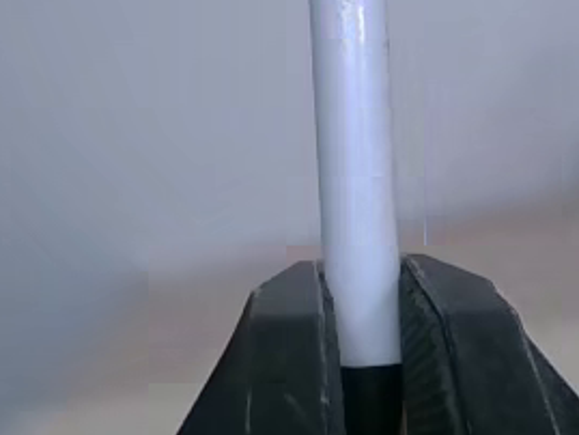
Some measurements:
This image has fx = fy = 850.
The point at (291, 365) is at a depth of 75 millimeters.
The white marker at (349, 61) is at a depth of 99 millimeters.
The point at (506, 354) is at a depth of 73 millimeters.
The point at (403, 369) is at a depth of 86 millimeters.
The point at (549, 429) is at a depth of 66 millimeters.
The point at (252, 373) is at a depth of 74 millimeters.
